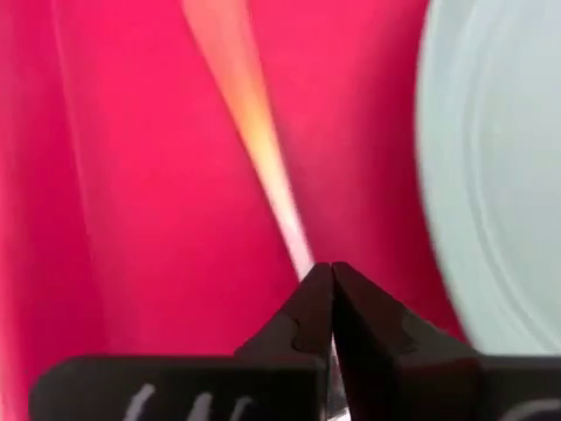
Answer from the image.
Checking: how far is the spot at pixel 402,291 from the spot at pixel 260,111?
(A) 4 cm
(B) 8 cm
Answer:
(B)
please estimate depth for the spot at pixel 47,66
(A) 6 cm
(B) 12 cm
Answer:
(B)
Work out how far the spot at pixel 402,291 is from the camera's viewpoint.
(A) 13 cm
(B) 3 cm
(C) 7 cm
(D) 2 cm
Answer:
(A)
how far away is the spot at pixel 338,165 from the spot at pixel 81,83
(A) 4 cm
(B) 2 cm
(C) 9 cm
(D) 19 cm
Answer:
(C)
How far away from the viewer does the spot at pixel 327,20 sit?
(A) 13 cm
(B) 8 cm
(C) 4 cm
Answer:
(A)
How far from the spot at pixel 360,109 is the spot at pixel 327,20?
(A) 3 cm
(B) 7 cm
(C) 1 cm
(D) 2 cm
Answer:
(A)
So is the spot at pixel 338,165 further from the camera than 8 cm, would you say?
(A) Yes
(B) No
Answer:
(A)
